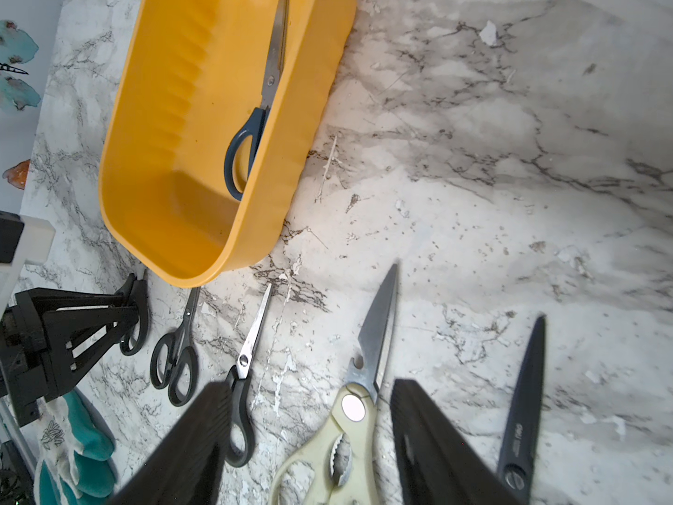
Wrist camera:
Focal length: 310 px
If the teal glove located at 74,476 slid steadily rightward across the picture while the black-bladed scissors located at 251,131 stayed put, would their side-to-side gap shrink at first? yes
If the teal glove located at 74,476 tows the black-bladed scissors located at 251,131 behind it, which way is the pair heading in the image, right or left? left
